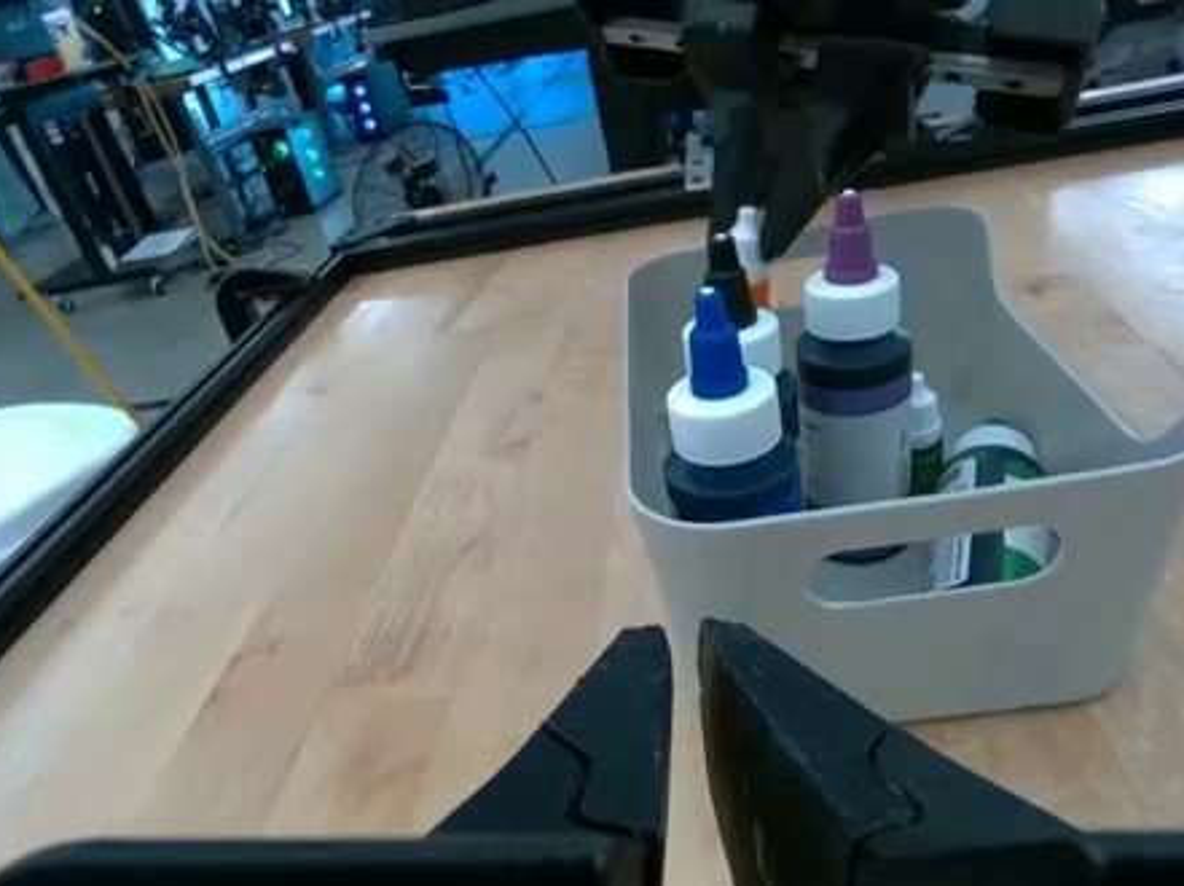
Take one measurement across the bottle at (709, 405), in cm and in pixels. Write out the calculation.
Actual span ≈ 2.6 cm
Edge pixels: (669, 410), (776, 397)
Apparent span = √((776 − 669)² + (410 − 397)²) = 108 px
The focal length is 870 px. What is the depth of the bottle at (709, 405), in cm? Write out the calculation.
Depth = focal length × actual span ÷ apparent span = 870 × 2.6 ÷ 108 = 20.9 cm
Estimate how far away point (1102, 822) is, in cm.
20.6
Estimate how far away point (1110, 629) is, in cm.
21.5
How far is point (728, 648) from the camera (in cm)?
9.5
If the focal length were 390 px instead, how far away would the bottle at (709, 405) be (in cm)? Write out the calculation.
Depth = focal length × actual span ÷ apparent span = 390 × 2.6 ÷ 108 = 9.4 cm
